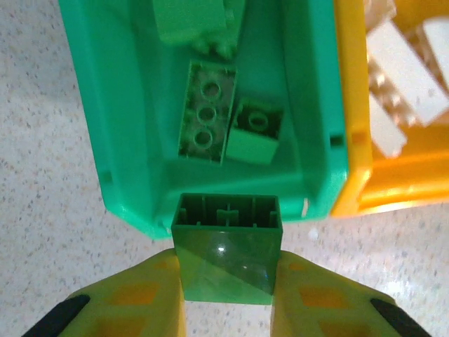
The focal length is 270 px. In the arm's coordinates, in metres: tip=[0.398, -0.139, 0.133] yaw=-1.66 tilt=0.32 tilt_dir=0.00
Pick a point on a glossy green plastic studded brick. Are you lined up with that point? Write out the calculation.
Glossy green plastic studded brick: at (226, 245)
Spot straight below the gripper: (228, 268)
Gap right in the image ≈ 0.000 m
Gap up in the image ≈ 0.014 m
Image right, in the arm's axes = (cos(yaw), sin(yaw)) = (cos(-1.66), sin(-1.66)) = (-0.089, -0.996)
Image up, in the arm's axes = (-sin(yaw), cos(yaw)) = (0.996, -0.089)
Move = gap right · image right + gap up · image up = 0.000 · (-0.089, -0.996) + 0.014 · (0.996, -0.089) = (0.014, -0.001) m
New position = tip + move = (0.398, -0.139) + (0.014, -0.001) = (0.412, -0.140) m
Length of the move = √(0.014² + (-0.001)²) = 0.014 m
Lined up (within 0.02 m)? 0.014 < 0.02, so yes
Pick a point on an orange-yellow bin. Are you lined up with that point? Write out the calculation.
Orange-yellow bin: at (378, 189)
Spot straight below the gripper: (228, 268)
Gap right in the image ≈ 0.088 m
Gap up in the image ≈ 0.011 m
Image right, in the arm's axes = (cos(yaw), sin(yaw)) = (cos(-1.66), sin(-1.66)) = (-0.089, -0.996)
Image up, in the arm's axes = (-sin(yaw), cos(yaw)) = (0.996, -0.089)
Move = gap right · image right + gap up · image up = 0.088 · (-0.089, -0.996) + 0.011 · (0.996, -0.089) = (0.003, -0.089) m
New position = tip + move = (0.398, -0.139) + (0.003, -0.089) = (0.401, -0.228) m
Length of the move = √(0.003² + (-0.089)²) = 0.089 m
Lined up (within 0.02 m)? 0.089 ≥ 0.02, so no
